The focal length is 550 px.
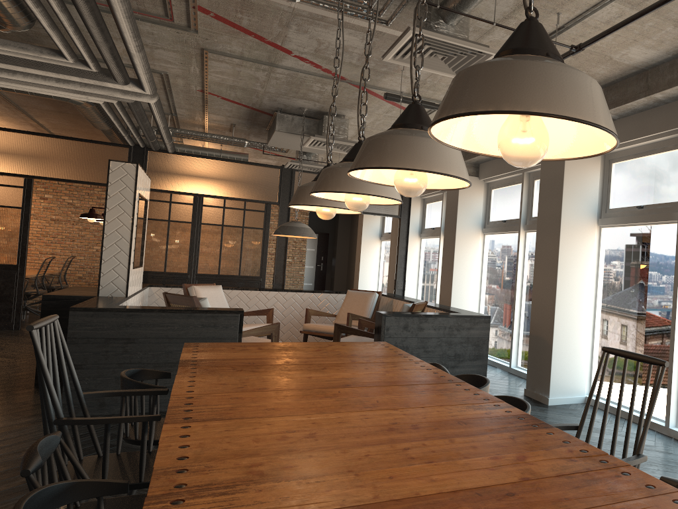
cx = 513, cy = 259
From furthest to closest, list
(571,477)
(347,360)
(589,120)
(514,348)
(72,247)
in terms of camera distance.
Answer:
(72,247) → (514,348) → (347,360) → (571,477) → (589,120)

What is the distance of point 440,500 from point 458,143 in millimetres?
782

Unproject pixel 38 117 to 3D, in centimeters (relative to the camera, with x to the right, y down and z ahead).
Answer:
(-694, -208, 804)

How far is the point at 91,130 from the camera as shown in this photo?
28.5ft

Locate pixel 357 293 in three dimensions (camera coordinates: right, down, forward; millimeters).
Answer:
(-2241, 475, 7893)

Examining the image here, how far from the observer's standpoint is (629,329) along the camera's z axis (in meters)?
5.34

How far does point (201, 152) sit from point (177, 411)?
8.33 meters

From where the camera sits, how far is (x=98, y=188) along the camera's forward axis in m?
11.4

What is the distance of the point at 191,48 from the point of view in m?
4.89

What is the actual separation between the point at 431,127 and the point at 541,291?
4.82 metres

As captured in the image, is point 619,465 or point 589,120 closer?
point 589,120

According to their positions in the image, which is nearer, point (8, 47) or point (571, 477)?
point (571, 477)

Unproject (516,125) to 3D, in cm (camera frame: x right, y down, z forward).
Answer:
(0, -25, 101)

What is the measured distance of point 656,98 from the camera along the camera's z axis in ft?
15.6

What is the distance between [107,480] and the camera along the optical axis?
1.41 meters

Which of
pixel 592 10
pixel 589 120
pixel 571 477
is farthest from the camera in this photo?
pixel 592 10

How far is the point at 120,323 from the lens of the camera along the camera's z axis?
14.0ft

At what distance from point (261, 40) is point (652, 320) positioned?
4.19 m

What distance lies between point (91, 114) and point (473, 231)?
4748 millimetres

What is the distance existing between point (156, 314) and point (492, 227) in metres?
4.55

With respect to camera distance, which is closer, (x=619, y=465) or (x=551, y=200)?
(x=619, y=465)

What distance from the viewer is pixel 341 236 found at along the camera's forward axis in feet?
50.4

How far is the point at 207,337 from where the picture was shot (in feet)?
15.0
